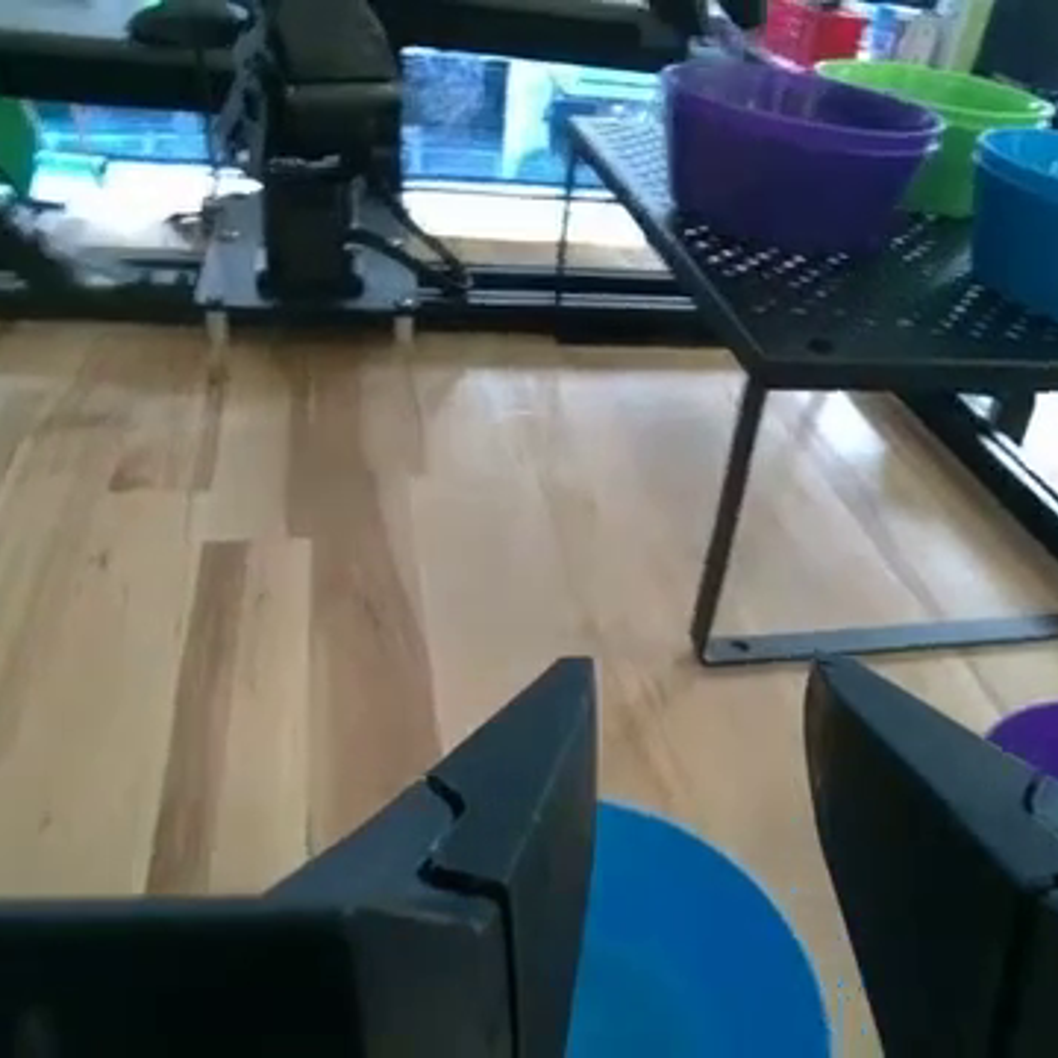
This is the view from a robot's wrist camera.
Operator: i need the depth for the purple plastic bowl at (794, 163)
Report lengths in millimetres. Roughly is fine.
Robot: 367
